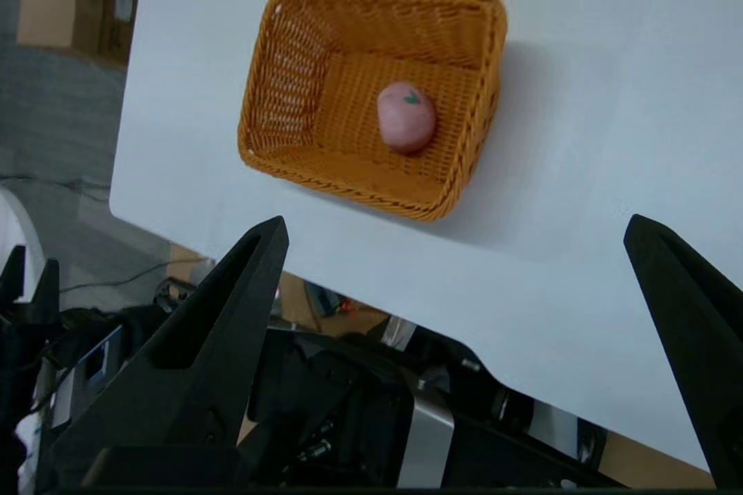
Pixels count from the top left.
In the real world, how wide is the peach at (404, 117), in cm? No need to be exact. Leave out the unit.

5

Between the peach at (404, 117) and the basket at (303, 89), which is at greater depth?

basket

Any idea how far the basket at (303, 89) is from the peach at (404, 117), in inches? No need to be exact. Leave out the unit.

5

